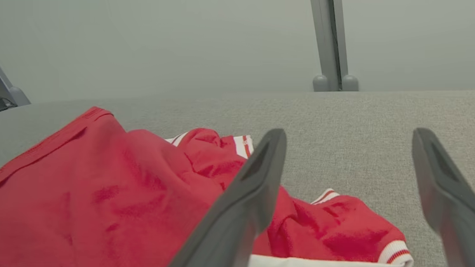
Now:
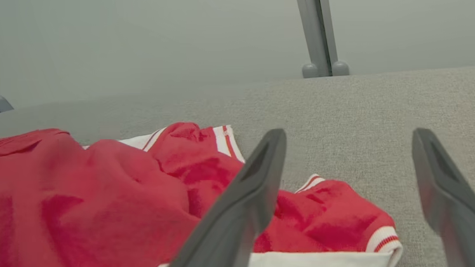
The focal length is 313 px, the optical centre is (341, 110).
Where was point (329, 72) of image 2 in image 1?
[339, 84]
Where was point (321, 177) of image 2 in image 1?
[335, 192]
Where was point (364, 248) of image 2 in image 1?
[376, 260]
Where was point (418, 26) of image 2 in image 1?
[429, 46]
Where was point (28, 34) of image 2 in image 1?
[51, 30]
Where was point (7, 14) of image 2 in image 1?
[32, 10]
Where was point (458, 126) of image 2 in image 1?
[464, 149]
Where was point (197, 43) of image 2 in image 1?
[213, 49]
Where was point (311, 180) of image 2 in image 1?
[326, 193]
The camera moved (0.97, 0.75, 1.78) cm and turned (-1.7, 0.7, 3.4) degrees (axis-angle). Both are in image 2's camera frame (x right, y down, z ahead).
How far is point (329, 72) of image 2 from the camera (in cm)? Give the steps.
Match in image 1: (339, 84)
Lens distortion: small
Without the rotation = (339, 84) rotated by (1.7, -0.7, -3.4) degrees = (333, 75)
Shift in x = 333 - 329 = 4 px, too small to triangulate
Estimated depth ≈ 78.5 cm
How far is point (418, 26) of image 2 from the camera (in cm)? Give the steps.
Match in image 1: (429, 46)
Lens distortion: small
Without the rotation = (429, 46) rotated by (1.7, -0.7, -3.4) degrees = (421, 31)
Shift in y = 31 - 26 = 5 px, too small to triangulate
Estimated depth ≈ 67.0 cm
